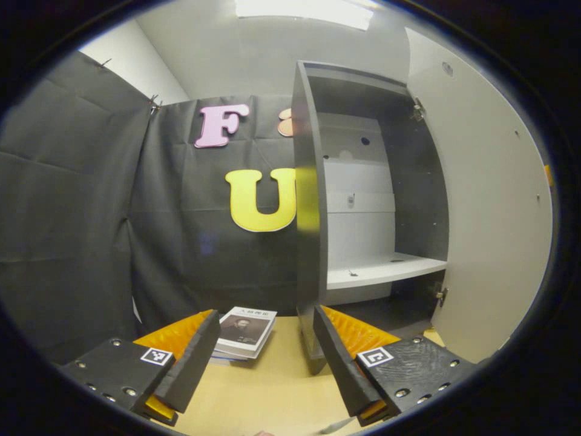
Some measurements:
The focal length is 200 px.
* **depth to the white shelf seen at (383, 269):** 43.3 centimetres
* **camera depth of the spot at (365, 153):** 69.7 centimetres
* **depth reading for the spot at (128, 204):** 71.3 centimetres
* **sensor-to-spot at (269, 79) distance:** 182.3 centimetres
* **depth reading for the spot at (335, 187):** 67.4 centimetres
* **camera depth of the spot at (125, 108):** 58.1 centimetres
* **the spot at (379, 343) z-depth:** 8.5 centimetres
* **depth of the spot at (109, 187):** 57.1 centimetres
